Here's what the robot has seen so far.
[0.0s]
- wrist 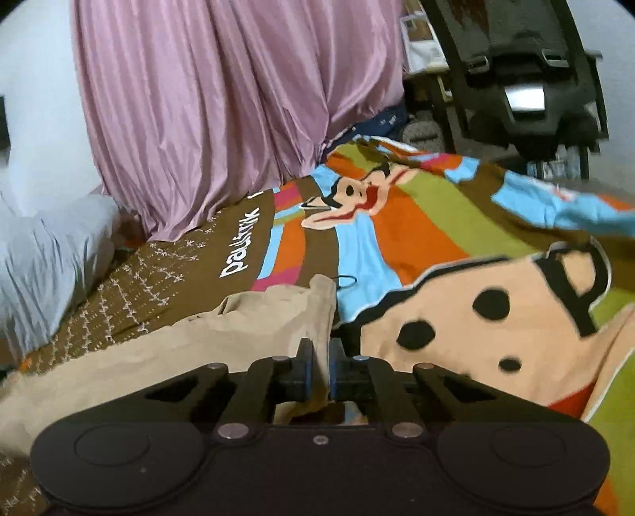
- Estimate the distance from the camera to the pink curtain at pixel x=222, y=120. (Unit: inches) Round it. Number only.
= 43
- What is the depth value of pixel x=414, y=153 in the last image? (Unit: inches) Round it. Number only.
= 28
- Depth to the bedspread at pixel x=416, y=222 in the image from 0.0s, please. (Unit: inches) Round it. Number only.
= 17
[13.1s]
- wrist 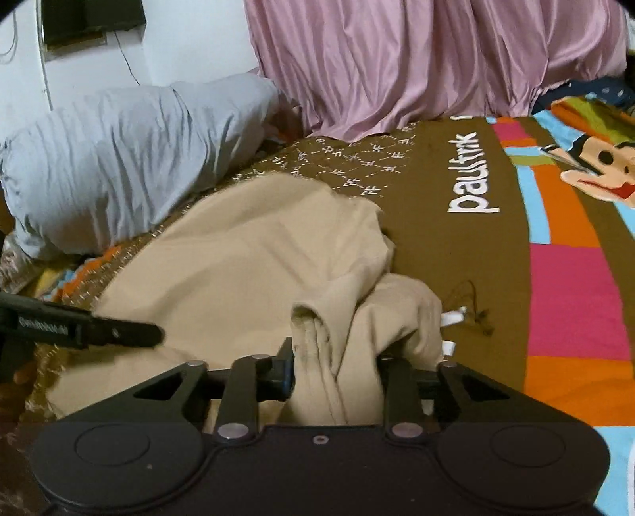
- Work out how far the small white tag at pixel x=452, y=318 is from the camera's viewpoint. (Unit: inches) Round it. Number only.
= 8
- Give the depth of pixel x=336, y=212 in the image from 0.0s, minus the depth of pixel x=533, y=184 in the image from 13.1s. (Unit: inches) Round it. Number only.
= 14
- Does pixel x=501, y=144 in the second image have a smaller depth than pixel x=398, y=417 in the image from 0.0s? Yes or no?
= No
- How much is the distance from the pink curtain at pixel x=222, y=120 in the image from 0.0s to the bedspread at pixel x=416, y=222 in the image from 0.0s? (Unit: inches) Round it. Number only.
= 41
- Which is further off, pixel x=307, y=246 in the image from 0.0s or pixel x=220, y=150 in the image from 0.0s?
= pixel x=220, y=150 in the image from 0.0s
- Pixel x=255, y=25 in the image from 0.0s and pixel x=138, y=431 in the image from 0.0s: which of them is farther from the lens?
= pixel x=255, y=25 in the image from 0.0s
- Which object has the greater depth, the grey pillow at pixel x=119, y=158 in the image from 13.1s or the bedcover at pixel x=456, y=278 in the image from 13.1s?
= grey pillow
